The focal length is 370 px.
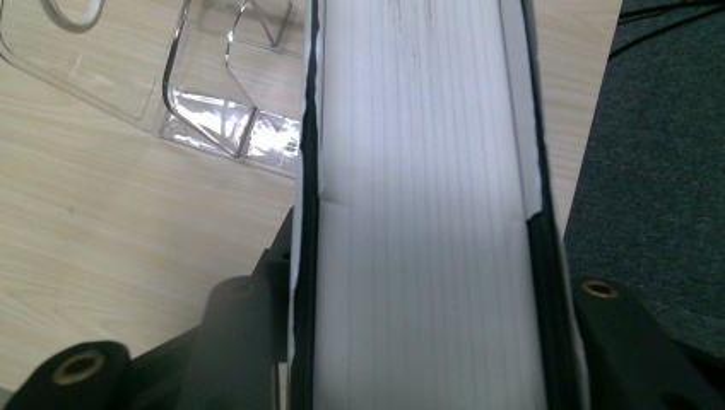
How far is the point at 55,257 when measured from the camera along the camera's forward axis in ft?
1.006

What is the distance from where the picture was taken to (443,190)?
0.074 m

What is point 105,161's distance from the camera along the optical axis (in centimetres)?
31.2

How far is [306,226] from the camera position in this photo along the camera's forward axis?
72 millimetres

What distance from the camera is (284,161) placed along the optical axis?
30.5cm

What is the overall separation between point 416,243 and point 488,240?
0.046 ft

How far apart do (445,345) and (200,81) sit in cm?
31.8

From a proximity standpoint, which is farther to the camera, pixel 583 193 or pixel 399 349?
pixel 583 193

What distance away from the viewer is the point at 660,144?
0.957 m

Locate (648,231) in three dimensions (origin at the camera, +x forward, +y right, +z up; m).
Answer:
(0.939, 0.734, -0.066)

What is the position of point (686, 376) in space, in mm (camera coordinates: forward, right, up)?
(55, 49, -25)

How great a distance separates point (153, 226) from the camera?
1.003 ft

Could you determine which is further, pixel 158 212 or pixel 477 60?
pixel 158 212

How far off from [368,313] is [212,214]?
266mm

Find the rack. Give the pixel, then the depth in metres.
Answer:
[206, 94], 0.313 metres

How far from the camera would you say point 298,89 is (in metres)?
0.310

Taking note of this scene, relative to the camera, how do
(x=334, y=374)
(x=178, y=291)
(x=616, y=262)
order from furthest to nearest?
(x=616, y=262)
(x=178, y=291)
(x=334, y=374)

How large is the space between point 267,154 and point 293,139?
0.025m
